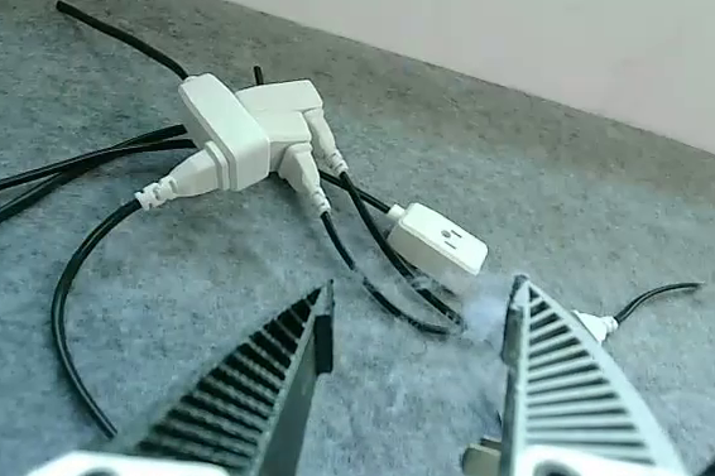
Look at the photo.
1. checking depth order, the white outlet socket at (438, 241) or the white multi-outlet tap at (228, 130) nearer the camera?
The white multi-outlet tap is nearer the lens.
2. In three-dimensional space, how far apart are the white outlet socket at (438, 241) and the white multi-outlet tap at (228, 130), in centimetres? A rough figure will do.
That's roughly 12 cm.
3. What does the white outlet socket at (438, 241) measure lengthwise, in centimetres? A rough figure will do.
About 5 cm, I think.
